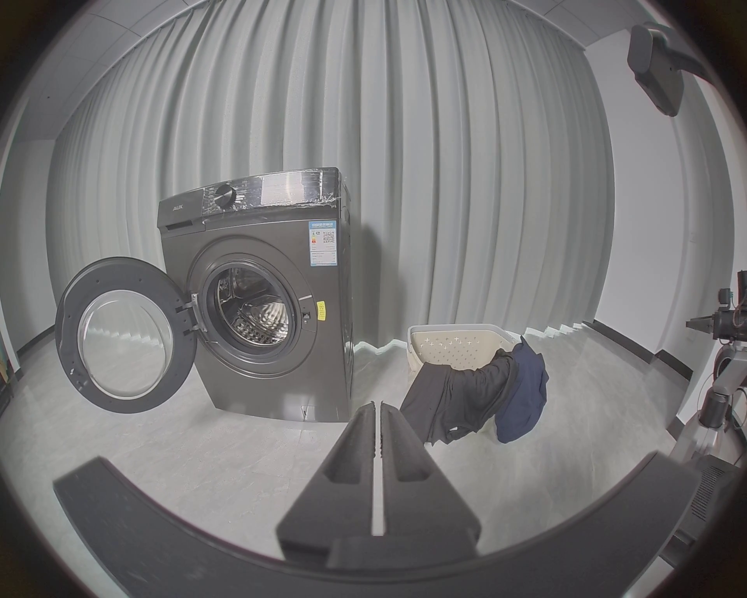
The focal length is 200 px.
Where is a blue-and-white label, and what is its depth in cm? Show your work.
Location: (323, 231)
Opposite edges: (322, 220), (323, 265)
Apparent size = sqrt((323 - 322)^2 + (265 - 220)^2) = 45 px
Real size: about 11.0 cm
Distance = focal length * real size / apparent size = 200 * 11.0 / 45 = 48.9 cm
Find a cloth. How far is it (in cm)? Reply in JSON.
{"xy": [447, 403], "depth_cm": 49.3}
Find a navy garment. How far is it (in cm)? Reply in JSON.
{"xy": [517, 416], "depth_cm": 50.1}
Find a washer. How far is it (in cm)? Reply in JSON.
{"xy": [253, 299], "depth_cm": 84.1}
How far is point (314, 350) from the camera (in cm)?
57.7
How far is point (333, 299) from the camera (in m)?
0.53
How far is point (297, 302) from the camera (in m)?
0.54
